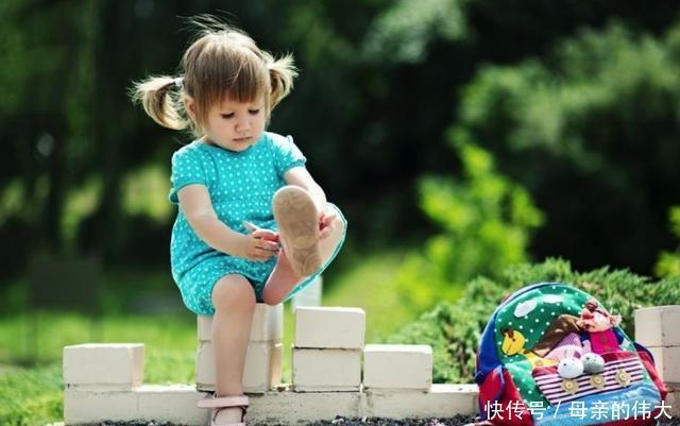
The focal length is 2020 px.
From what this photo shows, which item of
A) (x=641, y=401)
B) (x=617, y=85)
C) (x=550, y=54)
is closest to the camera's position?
(x=641, y=401)

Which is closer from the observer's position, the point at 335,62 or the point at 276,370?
the point at 276,370

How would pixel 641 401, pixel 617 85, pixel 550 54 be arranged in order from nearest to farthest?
pixel 641 401, pixel 617 85, pixel 550 54

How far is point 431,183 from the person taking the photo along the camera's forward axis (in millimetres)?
22679

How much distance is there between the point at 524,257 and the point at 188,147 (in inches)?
454

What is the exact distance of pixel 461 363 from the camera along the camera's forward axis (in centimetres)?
835

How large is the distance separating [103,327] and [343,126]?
17.5 ft

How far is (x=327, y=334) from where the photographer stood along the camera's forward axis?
6858 millimetres

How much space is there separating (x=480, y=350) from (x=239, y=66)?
122 centimetres

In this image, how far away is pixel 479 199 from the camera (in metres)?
18.2

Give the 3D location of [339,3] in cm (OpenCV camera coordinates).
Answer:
(-1, -294, 2836)

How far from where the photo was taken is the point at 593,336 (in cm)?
652

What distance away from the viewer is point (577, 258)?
21.7 m

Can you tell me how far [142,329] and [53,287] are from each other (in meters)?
1.34

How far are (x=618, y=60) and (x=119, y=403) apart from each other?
1558 centimetres

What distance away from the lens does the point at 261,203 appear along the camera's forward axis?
692 centimetres

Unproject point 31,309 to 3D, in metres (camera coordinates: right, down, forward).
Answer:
(-3.08, 0.96, 20.17)

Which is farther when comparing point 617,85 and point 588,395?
point 617,85

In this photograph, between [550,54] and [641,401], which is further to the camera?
[550,54]

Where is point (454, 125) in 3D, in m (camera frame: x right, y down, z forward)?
(1.44, -1.10, 25.43)

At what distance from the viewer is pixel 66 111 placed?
27271 millimetres

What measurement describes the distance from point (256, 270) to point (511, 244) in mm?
10530

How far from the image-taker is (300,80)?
1012 inches
